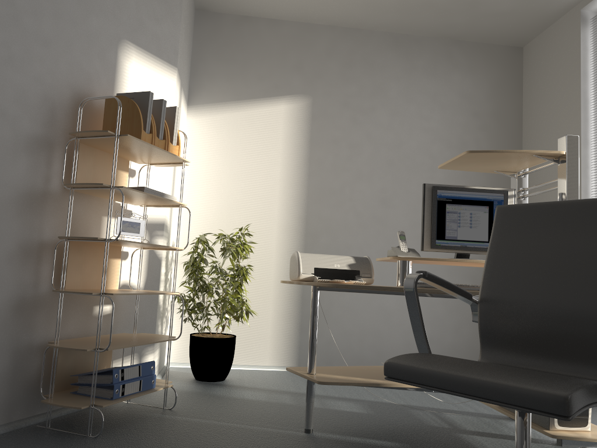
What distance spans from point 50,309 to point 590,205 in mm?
2379

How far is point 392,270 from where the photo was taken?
14.5ft

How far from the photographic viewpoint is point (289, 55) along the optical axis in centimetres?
450

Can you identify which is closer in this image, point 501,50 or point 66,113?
point 66,113

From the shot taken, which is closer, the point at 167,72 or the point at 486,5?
the point at 167,72

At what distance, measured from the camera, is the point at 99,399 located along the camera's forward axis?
2409 millimetres

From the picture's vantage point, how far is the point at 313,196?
14.5 feet

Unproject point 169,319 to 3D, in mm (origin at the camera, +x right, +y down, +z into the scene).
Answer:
(-1020, 758, 4084)

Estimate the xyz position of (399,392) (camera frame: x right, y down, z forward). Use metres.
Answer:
(0.70, 1.17, 3.60)

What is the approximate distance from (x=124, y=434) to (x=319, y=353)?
2.16 meters

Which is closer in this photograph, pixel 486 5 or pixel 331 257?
pixel 331 257

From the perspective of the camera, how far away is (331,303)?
433 centimetres

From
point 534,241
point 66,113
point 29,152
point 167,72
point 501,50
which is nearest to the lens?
point 534,241

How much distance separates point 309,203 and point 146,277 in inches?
64.1

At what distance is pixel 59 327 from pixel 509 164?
2530 millimetres

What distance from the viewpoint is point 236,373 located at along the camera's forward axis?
13.1ft

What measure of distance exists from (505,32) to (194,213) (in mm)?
3121

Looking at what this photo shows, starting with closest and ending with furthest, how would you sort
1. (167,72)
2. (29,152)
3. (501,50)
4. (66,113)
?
(29,152) < (66,113) < (167,72) < (501,50)

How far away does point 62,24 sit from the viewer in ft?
8.50

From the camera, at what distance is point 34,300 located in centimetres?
245

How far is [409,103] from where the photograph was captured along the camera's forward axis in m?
4.60

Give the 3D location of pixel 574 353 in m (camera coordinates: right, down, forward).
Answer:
(0.81, 0.38, 1.52)

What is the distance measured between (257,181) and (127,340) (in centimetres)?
203
